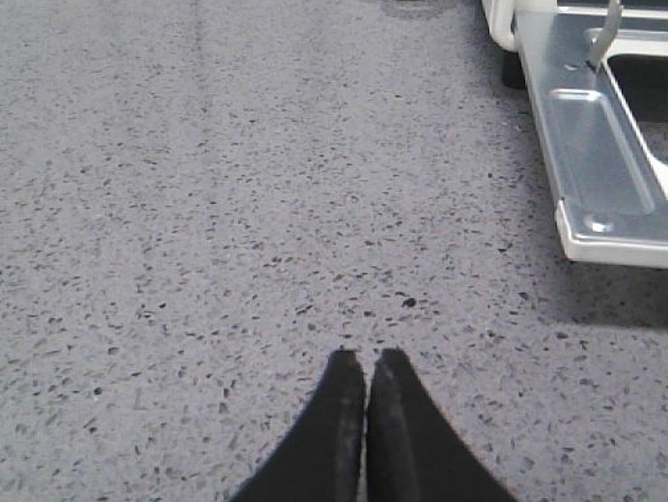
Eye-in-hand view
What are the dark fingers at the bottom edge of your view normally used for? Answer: They are gripper fingers, normally used for grasping and holding objects.
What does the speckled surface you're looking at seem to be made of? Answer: It seems to be made of granite or a similar speckled stone-like material.
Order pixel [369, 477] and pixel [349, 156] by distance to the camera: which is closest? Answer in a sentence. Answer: In the comparison between pixel [369, 477] and pixel [349, 156], the closer to the camera is pixel [369, 477].
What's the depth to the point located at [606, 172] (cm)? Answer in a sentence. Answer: The camera is separated from the point located at [606, 172] by 18.1 centimetres.
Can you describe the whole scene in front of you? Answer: I'm looking at a grey, speckled surface that fills most of the view. Two dark gripper fingers reach in from the bottom edge, and part of a silvery-grey object with a recessed panel and a pale rim is at the upper right. The rest of the surface is mostly clear.
